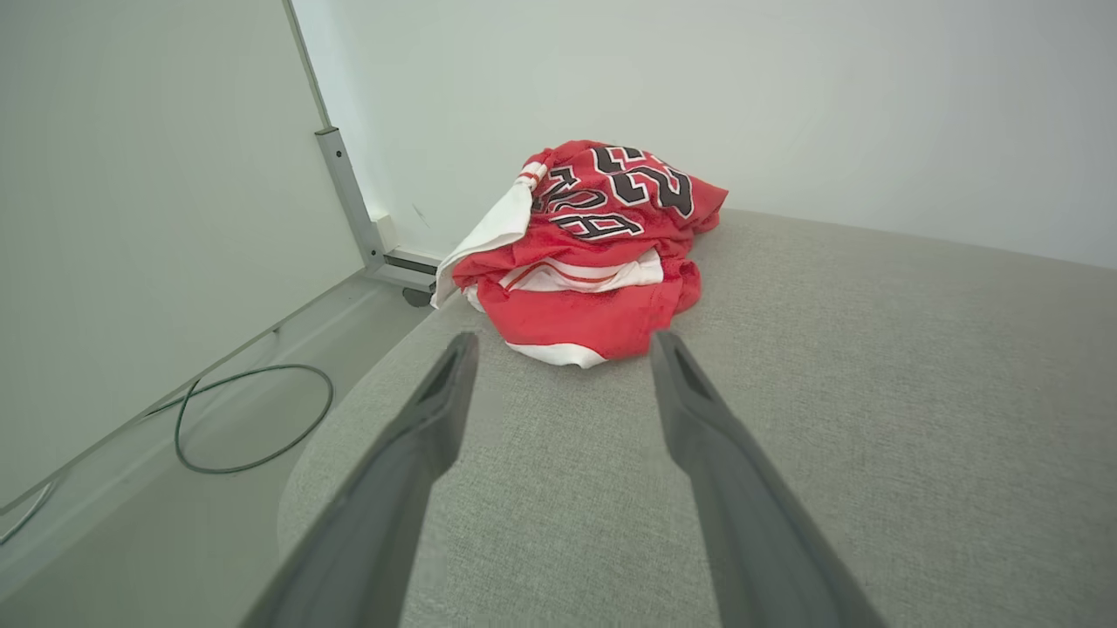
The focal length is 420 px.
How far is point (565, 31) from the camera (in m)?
0.629
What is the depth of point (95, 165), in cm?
53.3
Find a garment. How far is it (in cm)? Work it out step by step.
Location: (572, 267)
Edge pixels: (493, 207), (691, 305)
Span in the image = sqrt((691 - 493)^2 + (305 - 207)^2) = 221 px
Actual span ≈ 17.6 cm
Distance = focal length * actual span / span in the image = 420 * 17.6 / 221 = 33.4 cm
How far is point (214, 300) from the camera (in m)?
0.712
